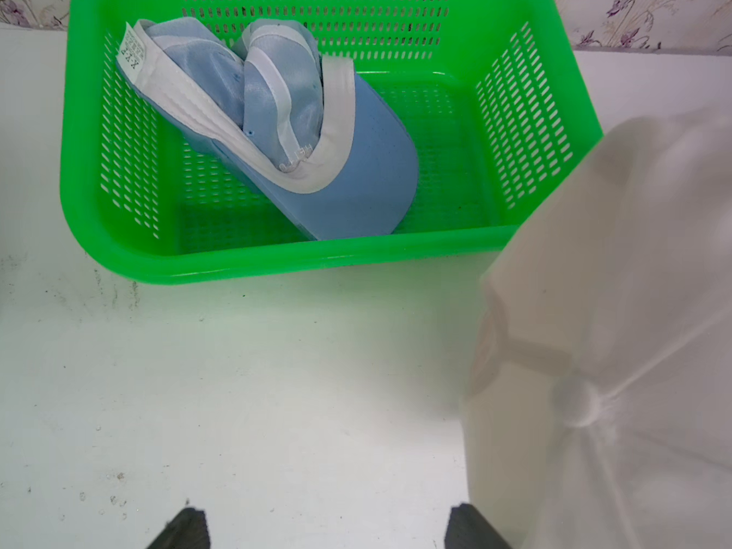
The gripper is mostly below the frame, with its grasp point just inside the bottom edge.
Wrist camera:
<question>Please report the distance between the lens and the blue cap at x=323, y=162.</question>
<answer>33.7 cm</answer>
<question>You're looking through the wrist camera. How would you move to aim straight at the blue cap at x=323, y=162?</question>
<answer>0.6 cm to the left, then 5.3 cm up</answer>
